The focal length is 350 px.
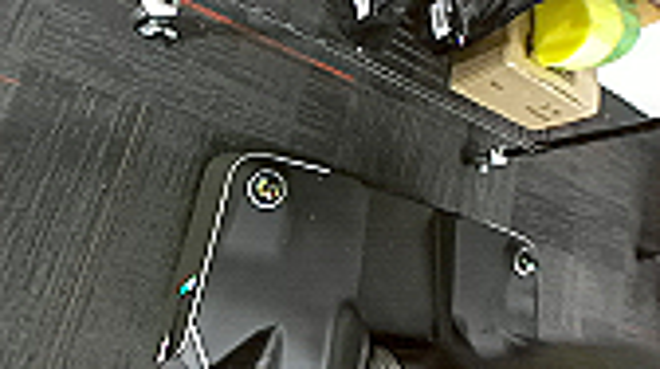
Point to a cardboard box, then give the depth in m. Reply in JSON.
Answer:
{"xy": [520, 80], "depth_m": 0.669}

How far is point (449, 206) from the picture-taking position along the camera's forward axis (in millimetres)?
1008

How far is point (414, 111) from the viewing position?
982 millimetres

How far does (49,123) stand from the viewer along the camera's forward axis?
62.5 centimetres

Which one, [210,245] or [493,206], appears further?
[493,206]

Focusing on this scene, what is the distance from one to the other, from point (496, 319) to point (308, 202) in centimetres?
42.2

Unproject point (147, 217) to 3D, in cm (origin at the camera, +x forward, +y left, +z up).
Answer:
(68.0, 34.4, -4.5)

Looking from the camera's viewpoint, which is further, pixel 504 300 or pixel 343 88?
pixel 343 88

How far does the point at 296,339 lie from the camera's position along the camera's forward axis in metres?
0.476

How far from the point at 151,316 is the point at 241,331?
32.0 centimetres

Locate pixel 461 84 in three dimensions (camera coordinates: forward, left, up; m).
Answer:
(0.728, -0.283, 0.228)

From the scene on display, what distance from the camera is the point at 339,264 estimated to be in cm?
53.0

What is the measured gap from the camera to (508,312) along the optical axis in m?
0.662

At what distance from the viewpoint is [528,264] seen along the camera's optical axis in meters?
0.694

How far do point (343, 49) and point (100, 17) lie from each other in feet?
1.733

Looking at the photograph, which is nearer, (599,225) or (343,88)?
(343,88)

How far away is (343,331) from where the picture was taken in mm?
493

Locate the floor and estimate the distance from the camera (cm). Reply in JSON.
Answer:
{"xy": [88, 178], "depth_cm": 64.4}

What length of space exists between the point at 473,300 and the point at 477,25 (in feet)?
1.603
